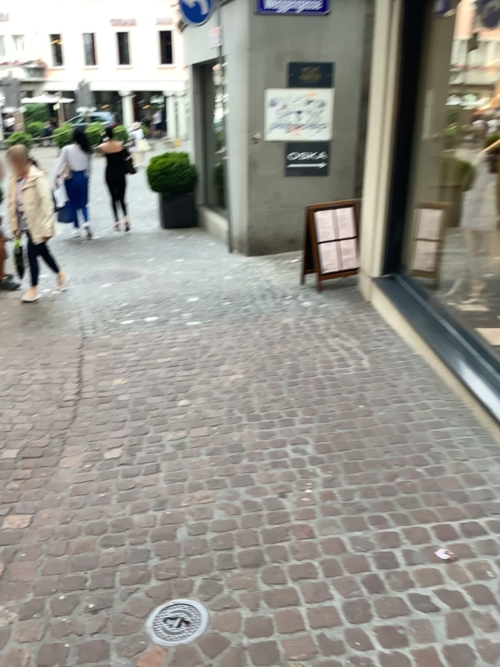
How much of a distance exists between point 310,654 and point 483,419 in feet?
5.99

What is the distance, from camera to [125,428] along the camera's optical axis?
3388 mm

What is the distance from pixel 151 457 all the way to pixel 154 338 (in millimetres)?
1901

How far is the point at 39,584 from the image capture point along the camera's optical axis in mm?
2198

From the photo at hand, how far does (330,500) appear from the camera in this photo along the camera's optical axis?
2632 millimetres

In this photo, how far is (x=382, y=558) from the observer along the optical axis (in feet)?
7.40

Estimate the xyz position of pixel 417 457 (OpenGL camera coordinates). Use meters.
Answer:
(0.80, -0.59, -2.94)

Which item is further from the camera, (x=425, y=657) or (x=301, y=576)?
(x=301, y=576)

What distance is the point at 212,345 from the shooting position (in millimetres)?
4682

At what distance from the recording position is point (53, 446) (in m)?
3.21

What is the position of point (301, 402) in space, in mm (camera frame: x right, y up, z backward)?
(305, -407, -3617)

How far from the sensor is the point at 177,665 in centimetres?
184

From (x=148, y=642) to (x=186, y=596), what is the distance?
8.7 inches

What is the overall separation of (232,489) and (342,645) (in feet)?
3.22

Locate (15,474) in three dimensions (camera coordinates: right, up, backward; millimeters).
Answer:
(-1114, -673, -2936)

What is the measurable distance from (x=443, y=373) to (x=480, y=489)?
1.26 meters

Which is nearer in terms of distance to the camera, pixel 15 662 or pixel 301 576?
pixel 15 662

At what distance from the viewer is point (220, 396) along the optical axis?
3.76m

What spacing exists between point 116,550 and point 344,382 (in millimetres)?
1943

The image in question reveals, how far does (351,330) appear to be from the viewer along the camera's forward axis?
488 centimetres
